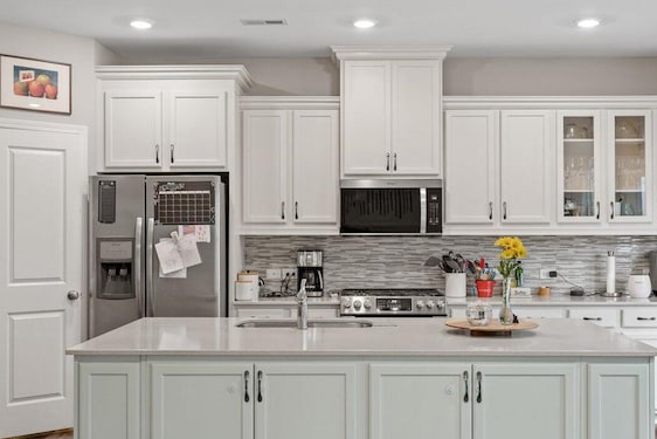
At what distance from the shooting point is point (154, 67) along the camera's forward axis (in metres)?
5.02

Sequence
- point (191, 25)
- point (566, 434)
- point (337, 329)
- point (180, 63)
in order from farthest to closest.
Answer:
point (180, 63) > point (191, 25) > point (337, 329) > point (566, 434)

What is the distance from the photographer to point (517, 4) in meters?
4.23

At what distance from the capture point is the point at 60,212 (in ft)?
15.9

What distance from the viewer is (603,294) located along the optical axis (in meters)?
5.39

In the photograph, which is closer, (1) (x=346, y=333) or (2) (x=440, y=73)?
(1) (x=346, y=333)

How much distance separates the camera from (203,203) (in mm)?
4821

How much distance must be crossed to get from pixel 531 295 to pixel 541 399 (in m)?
2.52

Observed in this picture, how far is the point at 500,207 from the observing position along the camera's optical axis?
5.21 metres

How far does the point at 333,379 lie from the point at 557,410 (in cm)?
95

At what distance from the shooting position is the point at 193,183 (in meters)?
4.83

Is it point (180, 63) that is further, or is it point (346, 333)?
point (180, 63)

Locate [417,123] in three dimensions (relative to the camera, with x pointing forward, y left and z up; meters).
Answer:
(5.15, -0.65, 0.70)

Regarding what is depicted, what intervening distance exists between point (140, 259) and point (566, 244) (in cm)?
323

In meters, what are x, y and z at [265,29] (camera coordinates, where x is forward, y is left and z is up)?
(4.82, 0.42, 1.28)

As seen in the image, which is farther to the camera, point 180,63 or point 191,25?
point 180,63

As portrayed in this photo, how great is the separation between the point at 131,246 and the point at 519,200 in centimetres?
278

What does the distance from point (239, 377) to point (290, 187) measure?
236cm

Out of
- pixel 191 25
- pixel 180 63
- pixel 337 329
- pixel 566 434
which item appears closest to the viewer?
pixel 566 434

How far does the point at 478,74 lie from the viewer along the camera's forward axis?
558 cm

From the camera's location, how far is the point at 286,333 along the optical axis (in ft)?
11.4

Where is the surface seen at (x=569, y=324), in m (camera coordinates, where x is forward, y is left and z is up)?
(3.69, -1.26, -0.55)

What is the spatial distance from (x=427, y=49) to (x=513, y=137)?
91 centimetres
